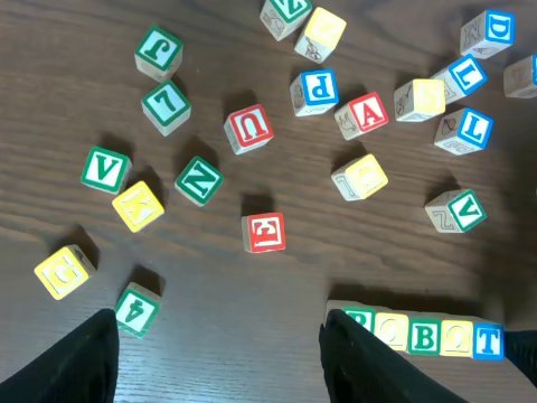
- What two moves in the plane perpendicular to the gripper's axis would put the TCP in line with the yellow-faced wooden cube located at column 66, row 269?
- In gripper coordinates, pointing the fingers straight at the yellow-faced wooden cube located at column 66, row 269 calls for a shift of 11.4 cm left and 9.4 cm down.
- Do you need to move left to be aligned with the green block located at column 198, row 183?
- Yes
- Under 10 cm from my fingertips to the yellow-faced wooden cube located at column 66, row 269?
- No
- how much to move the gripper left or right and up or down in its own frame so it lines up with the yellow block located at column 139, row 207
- Aligning the claw with the yellow block located at column 139, row 207 in gripper coordinates takes 6.1 cm left and 5.7 cm down.
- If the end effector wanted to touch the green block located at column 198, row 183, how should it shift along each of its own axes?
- The TCP reaches the green block located at column 198, row 183 after a tool-frame translation of 1.5 cm left, 4.3 cm down and 19.7 cm forward.
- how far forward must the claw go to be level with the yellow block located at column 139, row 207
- The yellow block located at column 139, row 207 lies ahead of the gripper tips, along the gripper axis, by 18.2 cm.
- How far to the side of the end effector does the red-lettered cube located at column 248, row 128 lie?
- The off-center distance of the red-lettered cube located at column 248, row 128 from the gripper centerline is 2.6 cm right.
